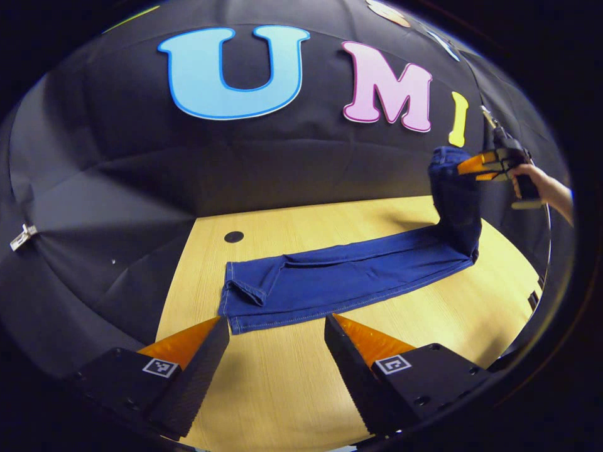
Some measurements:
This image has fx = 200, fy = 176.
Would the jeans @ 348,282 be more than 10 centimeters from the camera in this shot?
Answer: yes
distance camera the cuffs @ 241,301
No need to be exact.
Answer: 27 centimeters
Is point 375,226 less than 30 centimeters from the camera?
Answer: no
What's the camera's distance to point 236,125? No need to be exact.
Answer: 32 centimeters
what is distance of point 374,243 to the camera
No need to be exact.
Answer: 40 centimeters
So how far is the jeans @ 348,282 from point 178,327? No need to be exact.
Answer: 29 centimeters
